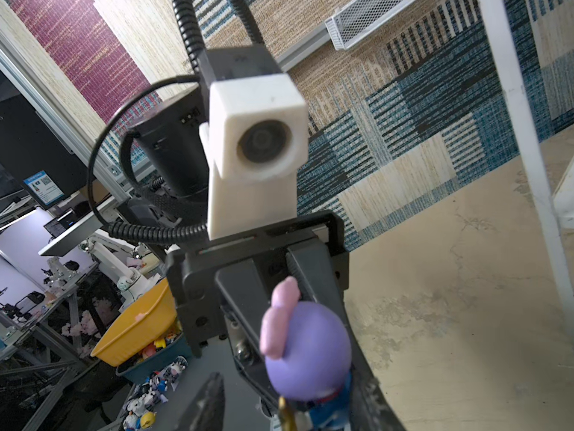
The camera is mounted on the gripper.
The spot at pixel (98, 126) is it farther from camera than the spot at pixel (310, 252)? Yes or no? yes
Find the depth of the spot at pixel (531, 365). 30.6 centimetres
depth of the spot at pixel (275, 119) 9.9 centimetres
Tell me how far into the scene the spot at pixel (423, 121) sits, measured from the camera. 62.6 centimetres
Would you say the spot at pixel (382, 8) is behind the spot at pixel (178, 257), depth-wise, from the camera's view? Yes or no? yes
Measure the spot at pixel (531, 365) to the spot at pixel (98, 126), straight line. 81.2 centimetres
